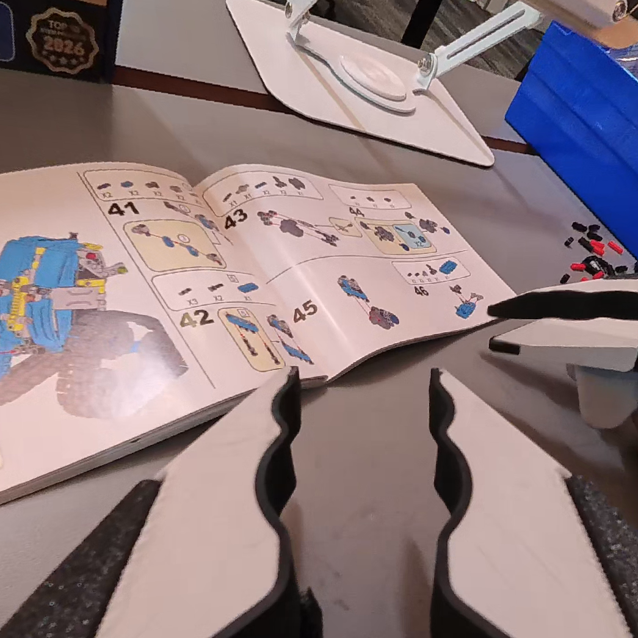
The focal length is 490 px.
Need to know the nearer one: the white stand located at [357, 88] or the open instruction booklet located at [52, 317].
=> the open instruction booklet
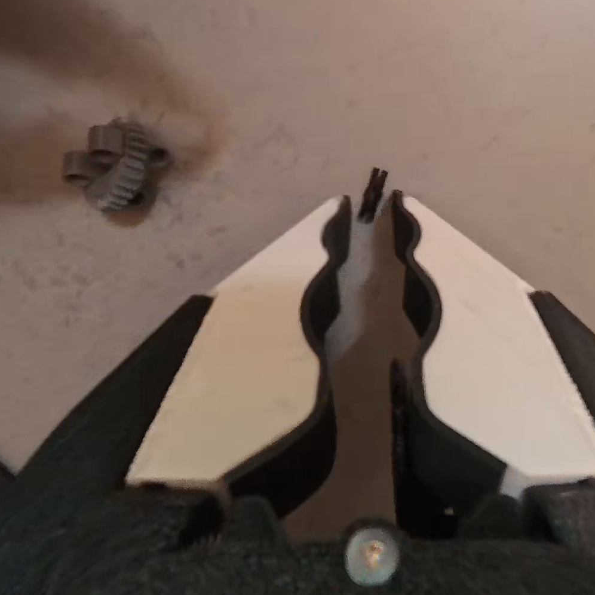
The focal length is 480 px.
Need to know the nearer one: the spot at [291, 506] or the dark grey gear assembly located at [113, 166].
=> the spot at [291, 506]
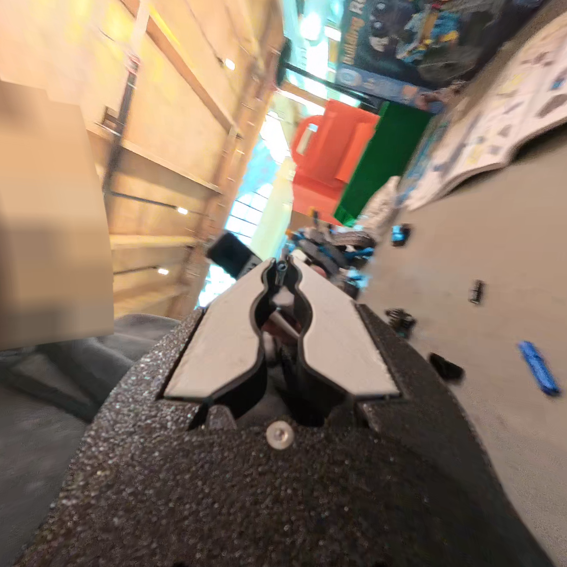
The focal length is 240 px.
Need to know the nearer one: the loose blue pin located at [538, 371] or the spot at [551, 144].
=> the loose blue pin located at [538, 371]
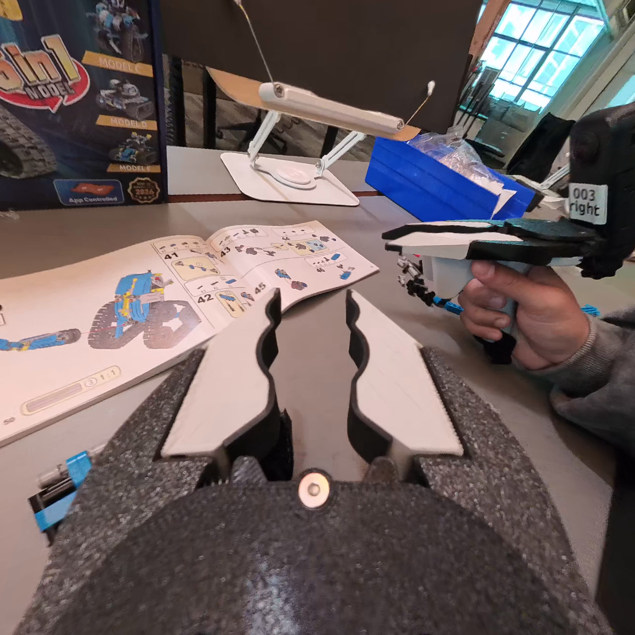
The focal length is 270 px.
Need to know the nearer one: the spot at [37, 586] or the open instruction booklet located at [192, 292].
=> the spot at [37, 586]
